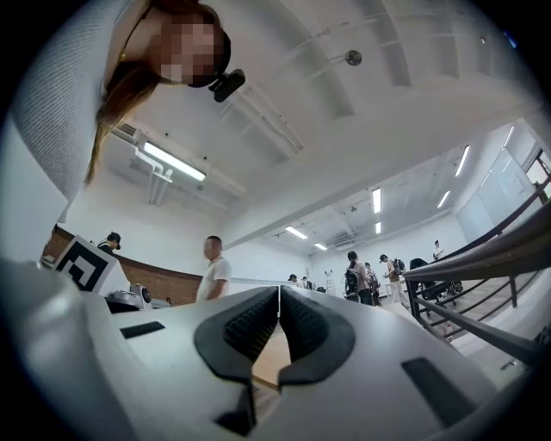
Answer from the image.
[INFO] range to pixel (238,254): 3.8 m
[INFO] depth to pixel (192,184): 2.7 m
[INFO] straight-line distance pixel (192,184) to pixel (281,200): 2.2 m
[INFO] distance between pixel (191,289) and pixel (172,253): 0.9 m
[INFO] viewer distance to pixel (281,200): 2.3 m
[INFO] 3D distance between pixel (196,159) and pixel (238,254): 2.8 m
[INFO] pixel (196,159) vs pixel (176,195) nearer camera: pixel (196,159)
